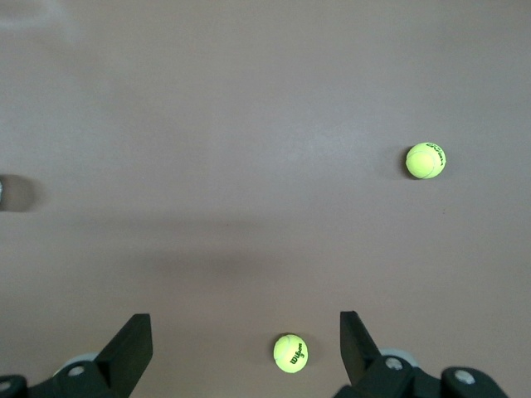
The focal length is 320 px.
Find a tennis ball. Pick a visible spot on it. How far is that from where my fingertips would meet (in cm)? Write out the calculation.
Where the fingertips would meet: pixel (246, 317), depth ~ 16.4 cm
Tennis ball: pixel (291, 352), depth ~ 60.8 cm
Forward = object depth - fingertip depth = 60.8 - 16.4 = 44.4 cm
Right of the fingertips ~ 5.7 cm
Down from the fingertips ~ 23.1 cm
Total distance = sqrt(forward**2 + right**2 + down**2) = sqrt(44.4**2 + 5.7**2 + 23.1**2) = 50.4 cm
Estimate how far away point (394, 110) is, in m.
0.617
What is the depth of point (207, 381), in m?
0.681
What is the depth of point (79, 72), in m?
0.631
